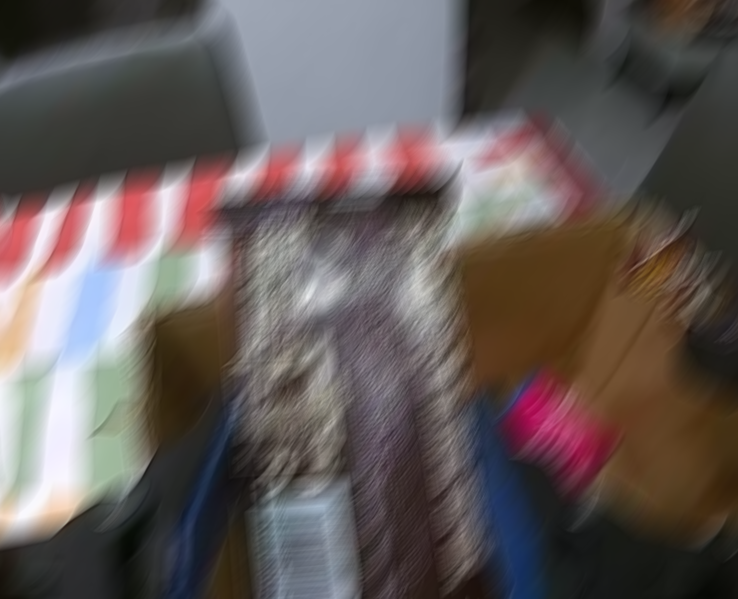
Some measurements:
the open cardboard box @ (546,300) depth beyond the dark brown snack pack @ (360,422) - 16.0 centimetres
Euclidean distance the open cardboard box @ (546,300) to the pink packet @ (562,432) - 7.7 centimetres
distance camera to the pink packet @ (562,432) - 28.3 centimetres
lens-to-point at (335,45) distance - 118.8 centimetres
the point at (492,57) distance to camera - 228.1 centimetres
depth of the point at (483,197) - 47.8 centimetres
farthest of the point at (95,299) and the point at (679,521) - The point at (95,299)
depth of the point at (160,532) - 7.3 centimetres
